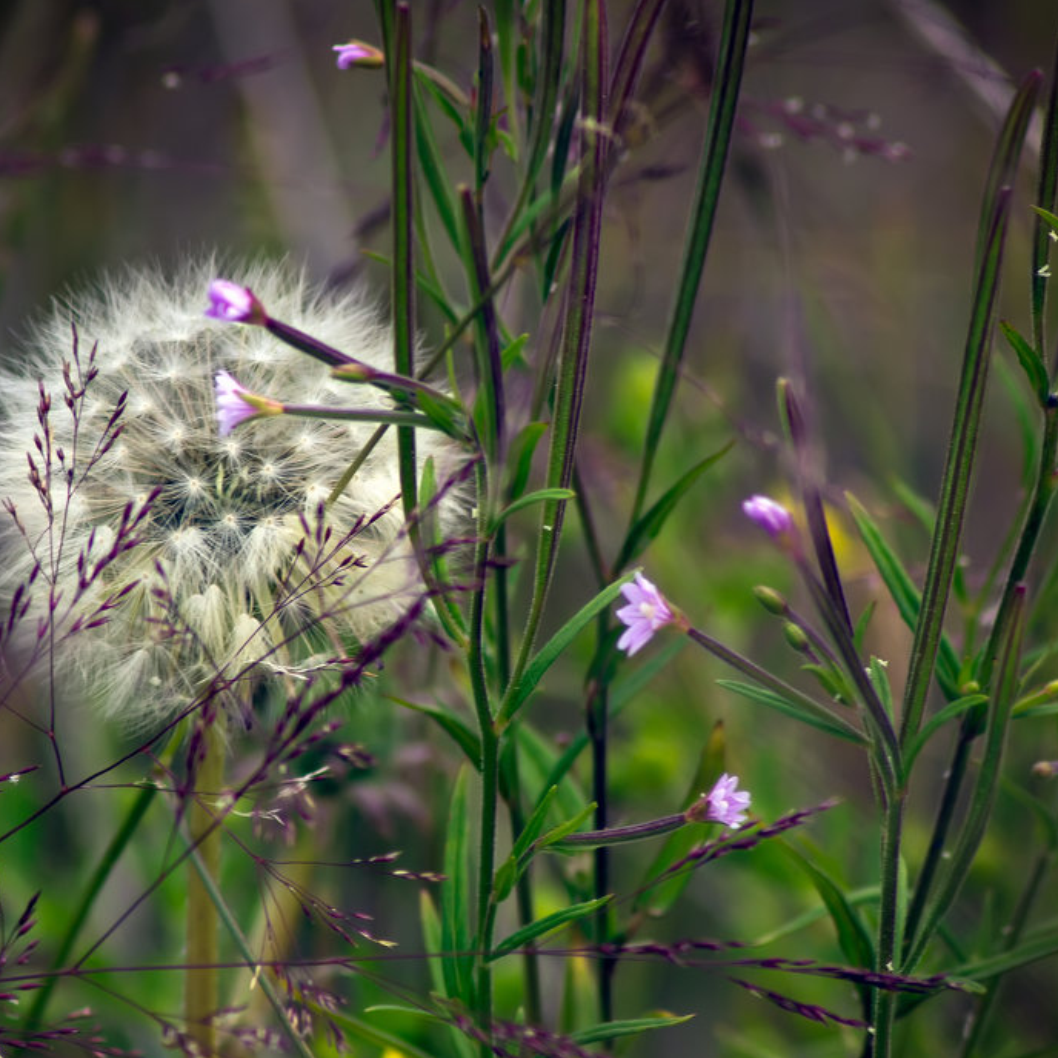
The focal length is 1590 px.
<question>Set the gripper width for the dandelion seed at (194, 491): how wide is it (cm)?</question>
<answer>5.3cm</answer>
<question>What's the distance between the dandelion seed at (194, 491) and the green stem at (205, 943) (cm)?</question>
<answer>5.1cm</answer>
